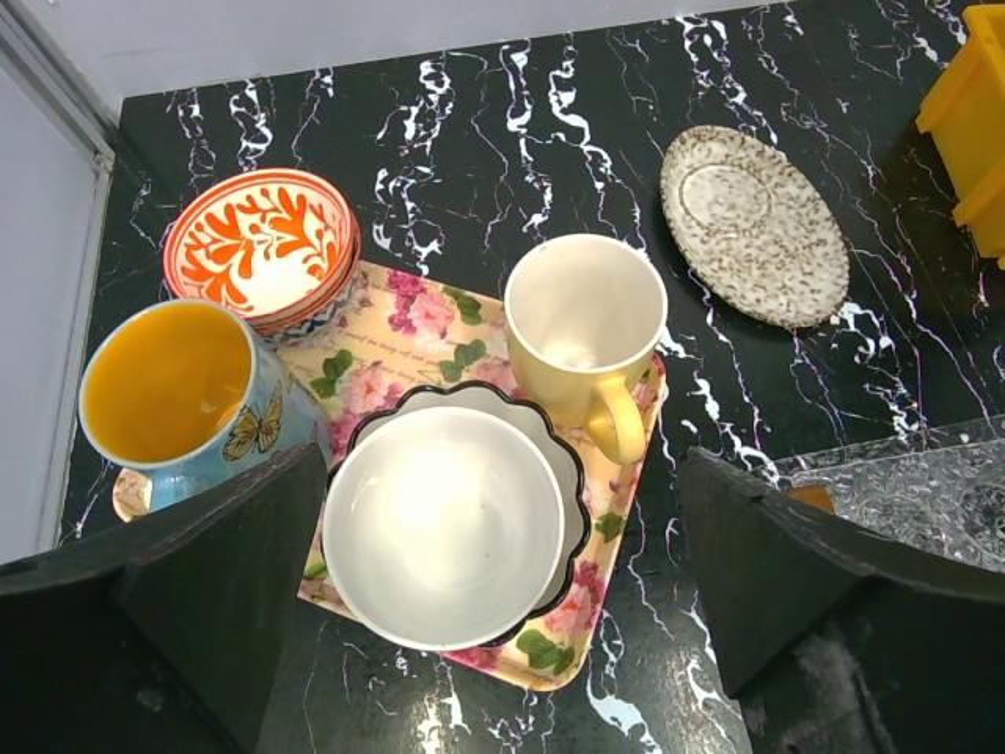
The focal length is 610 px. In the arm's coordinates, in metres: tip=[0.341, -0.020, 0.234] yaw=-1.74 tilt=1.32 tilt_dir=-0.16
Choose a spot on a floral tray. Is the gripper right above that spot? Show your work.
Floral tray: at (410, 330)
Spot straight below the gripper: (517, 573)
Error right in the image ≈ -0.074 m
Error up in the image ≈ 0.166 m
Image right, in the arm's axes = (cos(yaw), sin(yaw)) = (cos(-1.74), sin(-1.74)) = (-0.168, -0.986)
Image up, in the arm's axes = (-sin(yaw), cos(yaw)) = (0.986, -0.168)
Move = error right × image right + error up × image up = -0.074 × (-0.168, -0.986) + 0.166 × (0.986, -0.168) = (0.176, 0.045) m
Target = tip + move = (0.341, -0.020) + (0.176, 0.045) = (0.517, 0.025) m
Distance to move = √(0.176² + 0.045²) = 0.182 m
Lined up (within 0.02 m)? 0.182 ≥ 0.02, so no
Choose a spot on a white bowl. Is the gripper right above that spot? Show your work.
White bowl: at (442, 530)
Spot straight below the gripper: (517, 573)
Error right in the image ≈ -0.043 m
Error up in the image ≈ 0.028 m
Image right, in the arm's axes = (cos(yaw), sin(yaw)) = (cos(-1.74), sin(-1.74)) = (-0.168, -0.986)
Image up, in the arm's axes = (-sin(yaw), cos(yaw)) = (0.986, -0.168)
Move = error right × image right + error up × image up = -0.043 × (-0.168, -0.986) + 0.028 × (0.986, -0.168) = (0.035, 0.038) m
Target = tip + move = (0.341, -0.020) + (0.035, 0.038) = (0.376, 0.018) m
Distance to move = √(0.035² + 0.038²) = 0.052 m
Lined up (within 0.02 m)? 0.052 ≥ 0.02, so no
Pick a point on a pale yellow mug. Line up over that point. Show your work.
Pale yellow mug: at (584, 299)
Spot straight below the gripper: (517, 573)
Error right in the image ≈ 0.039 m
Error up in the image ≈ 0.152 m
Image right, in the arm's axes = (cos(yaw), sin(yaw)) = (cos(-1.74), sin(-1.74)) = (-0.168, -0.986)
Image up, in the arm's axes = (-sin(yaw), cos(yaw)) = (0.986, -0.168)
Move = error right × image right + error up × image up = 0.039 × (-0.168, -0.986) + 0.152 × (0.986, -0.168) = (0.143, -0.064) m
Target = tip + move = (0.341, -0.020) + (0.143, -0.064) = (0.484, -0.084) m
Distance to move = √(0.143² + (-0.064)²) = 0.157 m
Lined up to begin with (within 0.02 m)? 0.157 ≥ 0.02, so no
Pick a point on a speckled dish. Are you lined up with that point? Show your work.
Speckled dish: at (751, 223)
Spot straight below the gripper: (517, 573)
Error right in the image ≈ 0.168 m
Error up in the image ≈ 0.249 m
Image right, in the arm's axes = (cos(yaw), sin(yaw)) = (cos(-1.74), sin(-1.74)) = (-0.168, -0.986)
Image up, in the arm's axes = (-sin(yaw), cos(yaw)) = (0.986, -0.168)
Move = error right × image right + error up × image up = 0.168 × (-0.168, -0.986) + 0.249 × (0.986, -0.168) = (0.217, -0.207) m
Target = tip + move = (0.341, -0.020) + (0.217, -0.207) = (0.558, -0.227) m
Distance to move = √(0.217² + (-0.207)²) = 0.300 m
Lined up (within 0.02 m)? 0.300 ≥ 0.02, so no
